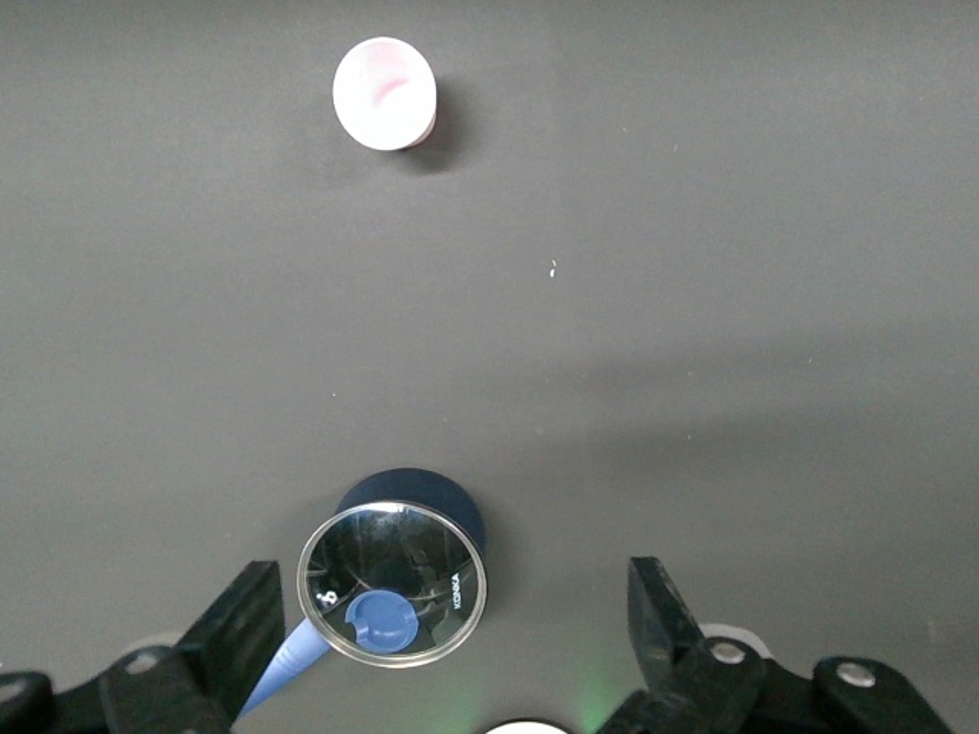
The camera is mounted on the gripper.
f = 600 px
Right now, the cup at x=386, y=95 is 401 millimetres from the gripper tips.
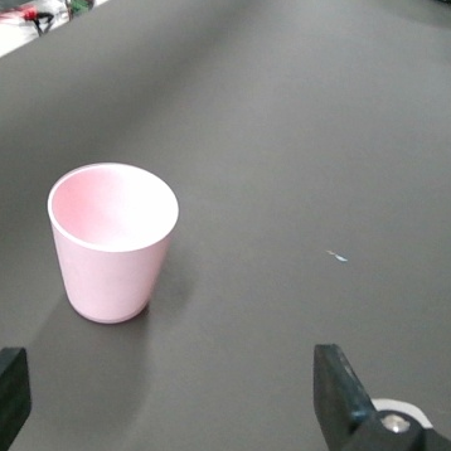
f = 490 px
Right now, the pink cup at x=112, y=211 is 177 millimetres from the gripper tips.
